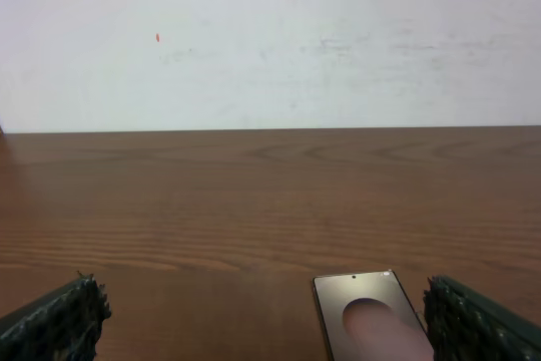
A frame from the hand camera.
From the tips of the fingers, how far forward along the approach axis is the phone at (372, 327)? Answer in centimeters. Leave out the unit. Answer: 11.4
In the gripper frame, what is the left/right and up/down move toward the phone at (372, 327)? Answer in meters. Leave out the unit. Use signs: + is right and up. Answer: (+0.094, -0.151)
